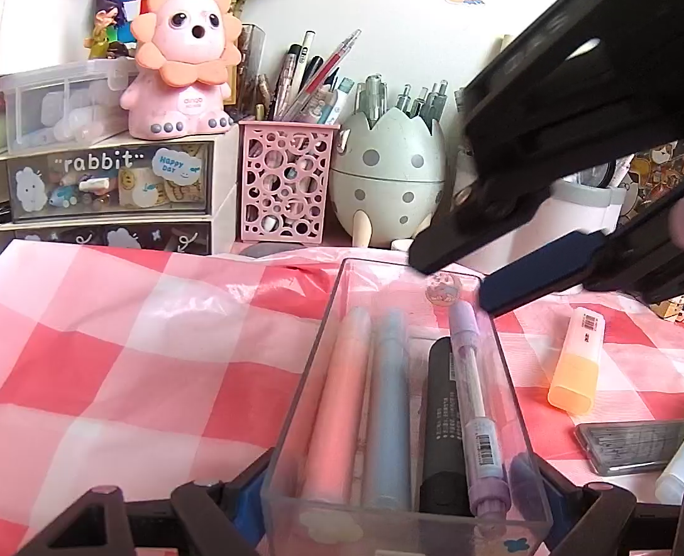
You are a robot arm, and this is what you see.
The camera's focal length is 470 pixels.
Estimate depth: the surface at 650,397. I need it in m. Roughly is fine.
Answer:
0.22 m.
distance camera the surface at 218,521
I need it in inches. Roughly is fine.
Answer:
3 in.
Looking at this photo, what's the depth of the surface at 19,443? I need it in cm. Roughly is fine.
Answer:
15 cm.
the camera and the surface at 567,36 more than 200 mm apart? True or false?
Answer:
False.
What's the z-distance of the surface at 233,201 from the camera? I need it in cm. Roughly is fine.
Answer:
35 cm.
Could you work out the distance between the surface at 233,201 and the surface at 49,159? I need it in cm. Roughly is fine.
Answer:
15 cm.
